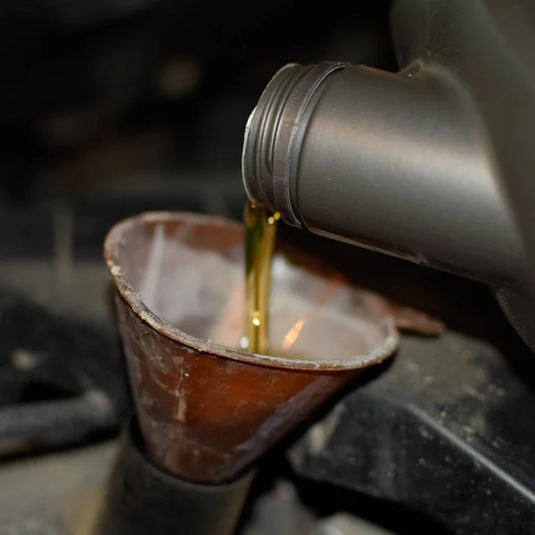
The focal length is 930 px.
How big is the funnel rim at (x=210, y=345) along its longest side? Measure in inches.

3.3 inches

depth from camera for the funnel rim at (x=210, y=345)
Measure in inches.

9.9 inches

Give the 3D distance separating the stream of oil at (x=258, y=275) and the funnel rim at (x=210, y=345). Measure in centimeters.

6.2 centimeters

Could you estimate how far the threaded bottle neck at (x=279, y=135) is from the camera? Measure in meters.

0.254 meters

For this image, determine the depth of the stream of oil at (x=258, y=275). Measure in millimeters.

309 millimeters

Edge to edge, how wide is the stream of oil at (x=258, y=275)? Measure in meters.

0.008 meters

